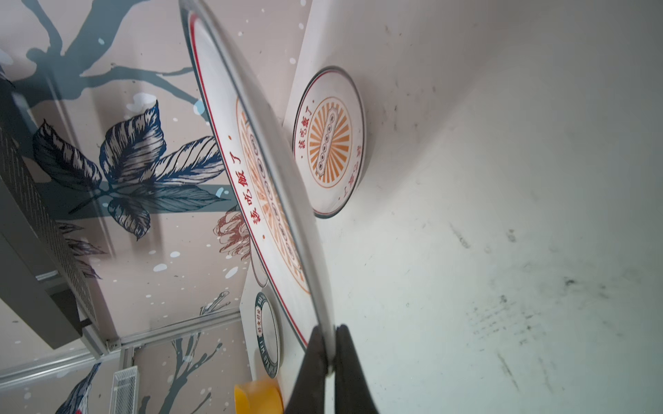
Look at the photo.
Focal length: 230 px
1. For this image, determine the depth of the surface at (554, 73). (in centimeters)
12.4 cm
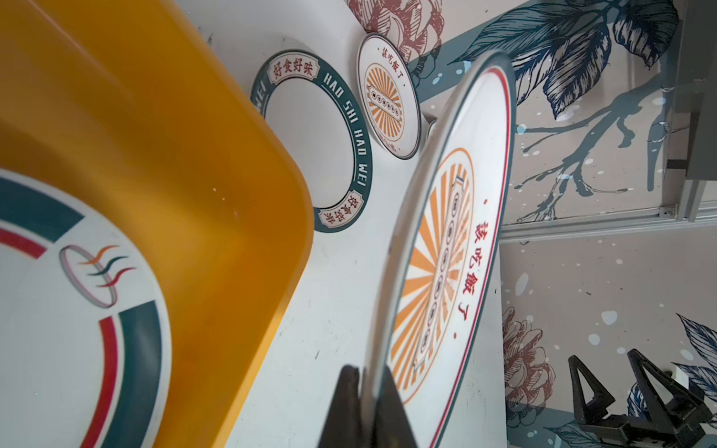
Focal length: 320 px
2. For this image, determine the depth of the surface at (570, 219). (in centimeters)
88.7 cm
